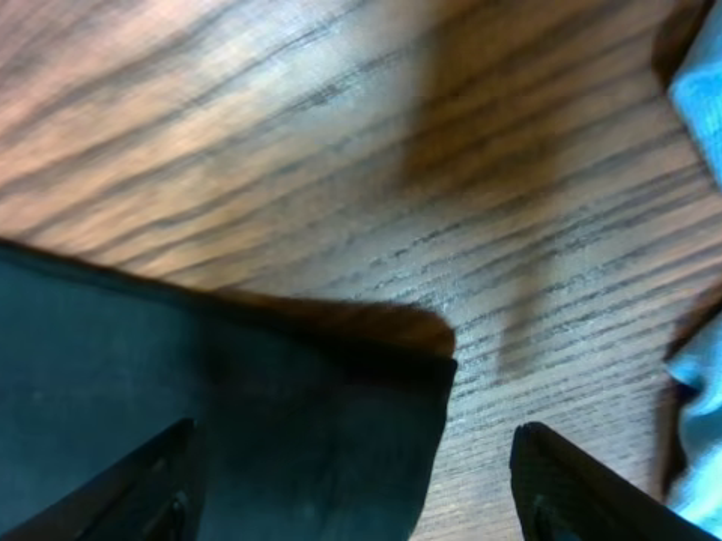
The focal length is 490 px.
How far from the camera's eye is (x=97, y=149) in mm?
91

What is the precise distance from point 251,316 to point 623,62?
8.3 centimetres

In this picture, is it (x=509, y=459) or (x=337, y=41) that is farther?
(x=509, y=459)

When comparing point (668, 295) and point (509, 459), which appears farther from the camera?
point (509, 459)

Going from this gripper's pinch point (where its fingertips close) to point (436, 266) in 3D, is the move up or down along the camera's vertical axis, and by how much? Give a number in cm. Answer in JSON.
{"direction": "up", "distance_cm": 3.5}

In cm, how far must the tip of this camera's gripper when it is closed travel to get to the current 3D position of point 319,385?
1.9

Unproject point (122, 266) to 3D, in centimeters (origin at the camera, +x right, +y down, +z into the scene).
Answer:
(-5.1, -0.1, 10.4)

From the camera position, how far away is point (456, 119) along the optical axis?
0.082 metres

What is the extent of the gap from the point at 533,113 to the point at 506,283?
0.033 meters

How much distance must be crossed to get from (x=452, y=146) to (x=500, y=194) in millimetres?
13

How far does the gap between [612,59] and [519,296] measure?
0.146 feet

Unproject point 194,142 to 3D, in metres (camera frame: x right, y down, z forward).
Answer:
(-0.030, -0.023, 0.089)

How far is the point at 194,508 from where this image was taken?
3.53 inches

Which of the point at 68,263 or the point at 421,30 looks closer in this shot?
the point at 421,30

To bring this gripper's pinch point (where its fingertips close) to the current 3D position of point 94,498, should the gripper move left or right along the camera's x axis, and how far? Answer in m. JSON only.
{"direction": "left", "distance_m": 0.034}

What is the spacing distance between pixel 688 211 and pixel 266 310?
0.082m

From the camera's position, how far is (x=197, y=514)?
0.092 metres

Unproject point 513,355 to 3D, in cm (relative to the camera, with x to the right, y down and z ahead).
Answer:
(3.3, 1.8, 10.4)

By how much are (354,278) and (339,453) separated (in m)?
0.044

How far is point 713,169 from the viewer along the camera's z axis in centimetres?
7.9

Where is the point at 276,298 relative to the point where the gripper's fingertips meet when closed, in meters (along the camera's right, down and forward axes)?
(-0.017, -0.029, 0.008)

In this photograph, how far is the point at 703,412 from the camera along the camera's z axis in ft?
0.321

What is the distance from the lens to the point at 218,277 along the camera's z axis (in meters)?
0.102

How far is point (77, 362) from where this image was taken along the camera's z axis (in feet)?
0.372

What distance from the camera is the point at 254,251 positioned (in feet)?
0.323
